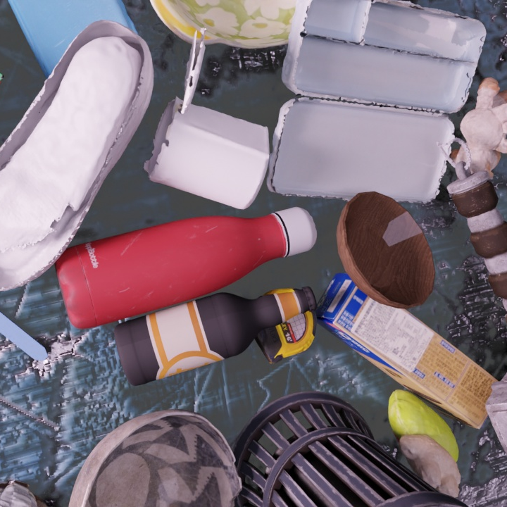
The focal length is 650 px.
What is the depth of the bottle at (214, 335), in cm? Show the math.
Edge pixels: (118, 357), (315, 297)
Physical size across the line of sight ≈ 18.7 cm
Size in the image = √((315 − 118)² + (357 − 297)²) = 206 px
Distance = focal length × physical size / size in the image = 650 × 18.7 / 206 = 59.0 cm
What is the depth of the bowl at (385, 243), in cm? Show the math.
Edge pixels: (385, 195), (386, 305)
Physical size across the line of sight ≈ 10.3 cm
Size in the image = √((386 − 385)² + (305 − 195)²) = 110 px
Distance = focal length × physical size / size in the image = 650 × 10.3 / 110 = 60.9 cm
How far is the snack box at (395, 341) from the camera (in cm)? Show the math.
Edge pixels: (323, 295), (487, 415)
Physical size across the line of sight ≈ 20.7 cm
Size in the image = √((487 − 323)² + (415 − 295)²) = 203 px
Distance = focal length × physical size / size in the image = 650 × 20.7 / 203 = 66.3 cm
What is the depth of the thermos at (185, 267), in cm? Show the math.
Edge pixels: (60, 290), (315, 224)
Physical size across the line of sight ≈ 23.9 cm
Size in the image = √((315 − 60)² + (290 − 224)²) = 263 px
Distance = focal length × physical size / size in the image = 650 × 23.9 / 263 = 59.1 cm
